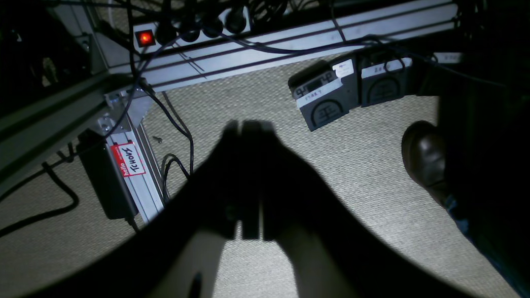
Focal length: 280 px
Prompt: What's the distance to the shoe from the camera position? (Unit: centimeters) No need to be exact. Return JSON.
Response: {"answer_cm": 63}

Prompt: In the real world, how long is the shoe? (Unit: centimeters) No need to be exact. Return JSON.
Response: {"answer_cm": 18}

